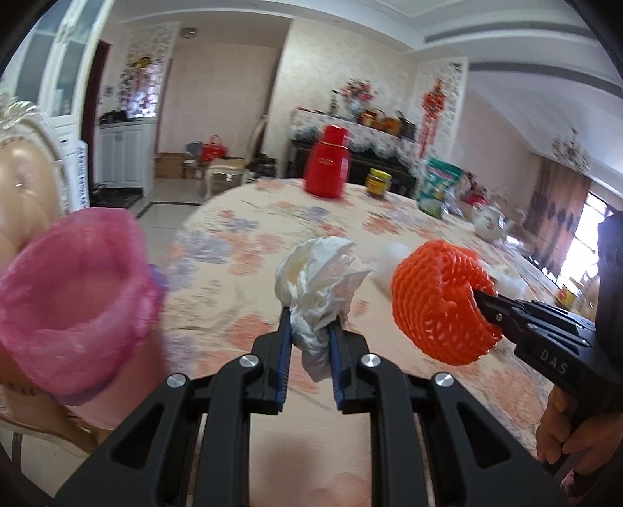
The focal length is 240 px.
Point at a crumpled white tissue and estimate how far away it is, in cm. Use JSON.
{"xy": [317, 273], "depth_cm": 10.9}
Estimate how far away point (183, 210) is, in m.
2.338
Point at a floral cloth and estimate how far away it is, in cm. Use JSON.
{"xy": [273, 230], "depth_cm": 44.9}
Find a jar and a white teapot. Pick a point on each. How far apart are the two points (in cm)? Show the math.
Jar: at (378, 181), depth ≈ 89.4 cm
White teapot: at (492, 222), depth ≈ 77.5 cm
Difference across the image ≈ 50.6 cm
Depth difference = 89.4 - 77.5 = 11.9 cm
Distance = √(difference across the image² + depth difference²) = √(50.6² + 11.9²) = 52.0 cm
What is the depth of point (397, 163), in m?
2.645
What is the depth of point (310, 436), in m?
0.142
